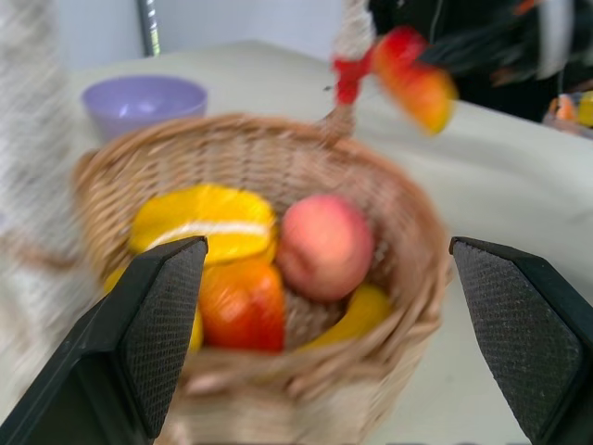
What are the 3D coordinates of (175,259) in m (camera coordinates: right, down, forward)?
(-0.027, 0.008, 0.081)

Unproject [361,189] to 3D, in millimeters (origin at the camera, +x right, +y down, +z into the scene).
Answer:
(43, -22, 242)

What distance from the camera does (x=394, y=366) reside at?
0.126 metres

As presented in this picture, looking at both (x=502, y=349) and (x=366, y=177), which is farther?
(x=366, y=177)

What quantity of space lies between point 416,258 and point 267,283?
3.22 inches

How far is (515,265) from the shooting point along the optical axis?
7.4 cm

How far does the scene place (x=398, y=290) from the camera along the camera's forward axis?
0.712ft

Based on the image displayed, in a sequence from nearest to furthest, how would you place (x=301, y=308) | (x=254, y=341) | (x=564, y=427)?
(x=564, y=427), (x=254, y=341), (x=301, y=308)

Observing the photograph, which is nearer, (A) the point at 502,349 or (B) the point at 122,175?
(A) the point at 502,349

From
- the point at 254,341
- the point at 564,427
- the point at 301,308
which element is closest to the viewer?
the point at 564,427

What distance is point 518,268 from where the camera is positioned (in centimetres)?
7.3

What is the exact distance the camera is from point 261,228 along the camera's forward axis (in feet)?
0.758

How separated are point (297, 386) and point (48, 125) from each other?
0.303 ft

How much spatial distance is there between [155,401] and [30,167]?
2.15 inches

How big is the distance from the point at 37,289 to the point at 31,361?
0.025 meters

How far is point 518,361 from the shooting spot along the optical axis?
7.4 cm

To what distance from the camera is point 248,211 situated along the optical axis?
9.11 inches

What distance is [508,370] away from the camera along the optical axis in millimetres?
77

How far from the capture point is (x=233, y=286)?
19.5 centimetres

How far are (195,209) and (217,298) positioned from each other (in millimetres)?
63

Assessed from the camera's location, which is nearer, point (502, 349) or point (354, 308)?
point (502, 349)

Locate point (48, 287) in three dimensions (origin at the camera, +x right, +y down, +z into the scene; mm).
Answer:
(-63, 16, 91)

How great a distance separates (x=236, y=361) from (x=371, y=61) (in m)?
0.178
